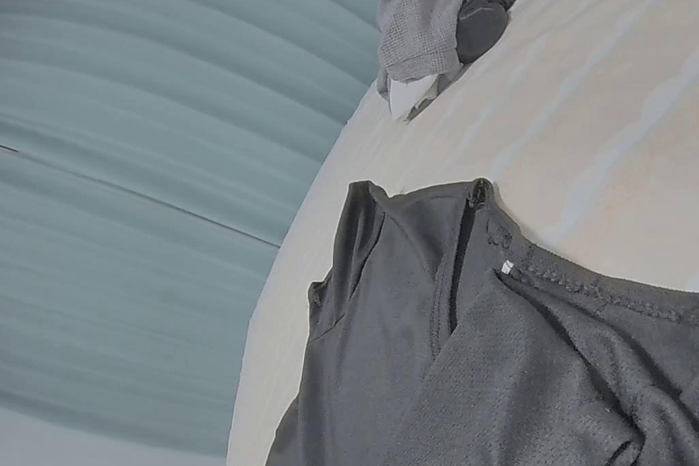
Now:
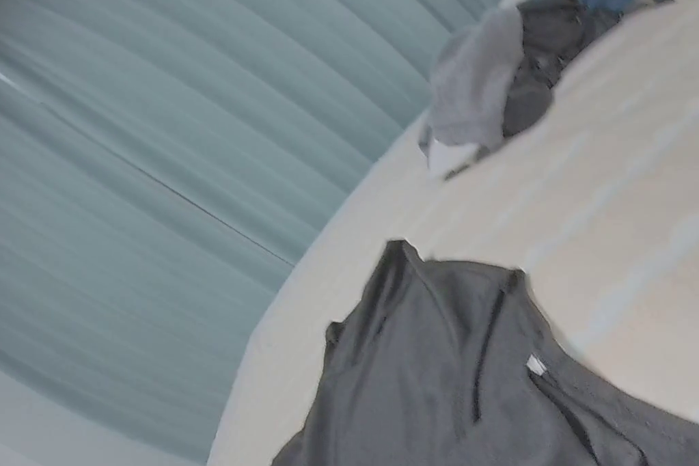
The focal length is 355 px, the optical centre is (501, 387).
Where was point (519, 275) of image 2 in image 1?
[485, 185]
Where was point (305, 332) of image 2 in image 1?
[296, 303]
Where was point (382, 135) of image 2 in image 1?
[354, 100]
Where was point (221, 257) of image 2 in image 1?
[208, 250]
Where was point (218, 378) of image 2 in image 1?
[227, 370]
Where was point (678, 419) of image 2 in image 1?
[668, 293]
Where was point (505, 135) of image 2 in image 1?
[463, 60]
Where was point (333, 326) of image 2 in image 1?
[314, 286]
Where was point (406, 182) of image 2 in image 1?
[375, 133]
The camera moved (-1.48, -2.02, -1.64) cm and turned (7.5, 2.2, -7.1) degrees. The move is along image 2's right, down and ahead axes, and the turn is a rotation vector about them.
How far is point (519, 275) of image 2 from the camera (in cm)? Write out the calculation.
Match in image 1: (485, 185)
Lens distortion: too large to triangulate
Estimated depth ≈ 21.3 cm
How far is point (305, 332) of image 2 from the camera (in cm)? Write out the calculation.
Match in image 1: (296, 303)
Lens distortion: too large to triangulate
Estimated depth ≈ 55.5 cm
